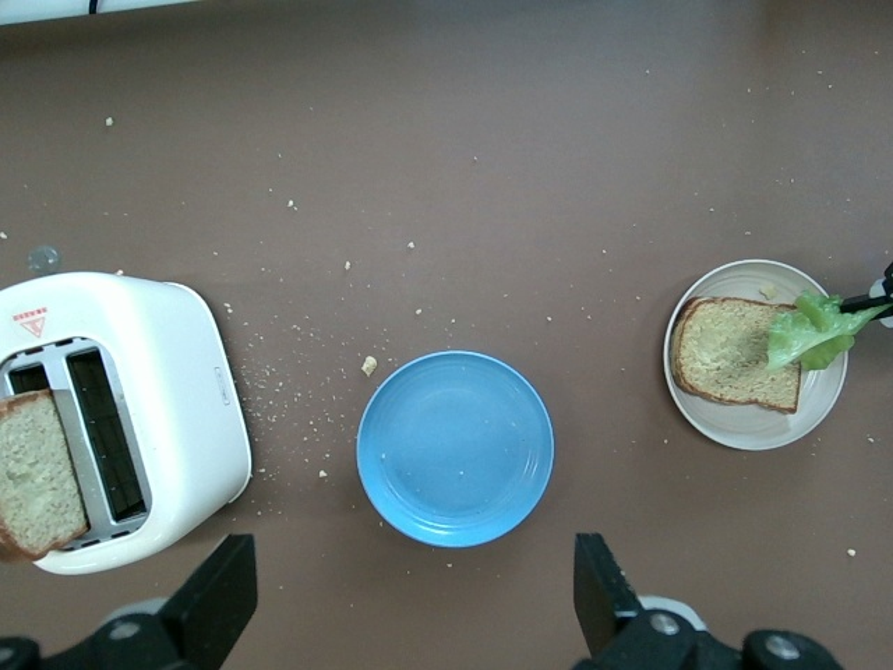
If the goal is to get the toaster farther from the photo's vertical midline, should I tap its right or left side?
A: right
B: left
A
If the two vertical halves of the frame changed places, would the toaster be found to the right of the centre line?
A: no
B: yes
B
